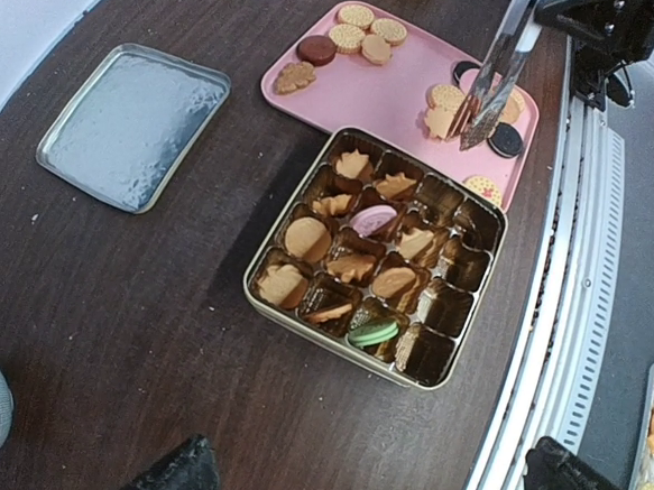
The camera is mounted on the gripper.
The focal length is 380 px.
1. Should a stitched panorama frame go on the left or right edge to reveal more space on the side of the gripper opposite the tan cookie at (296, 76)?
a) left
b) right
b) right
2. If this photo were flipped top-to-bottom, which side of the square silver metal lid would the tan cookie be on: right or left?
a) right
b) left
a) right
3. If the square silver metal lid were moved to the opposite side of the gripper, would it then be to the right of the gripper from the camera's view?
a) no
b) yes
b) yes
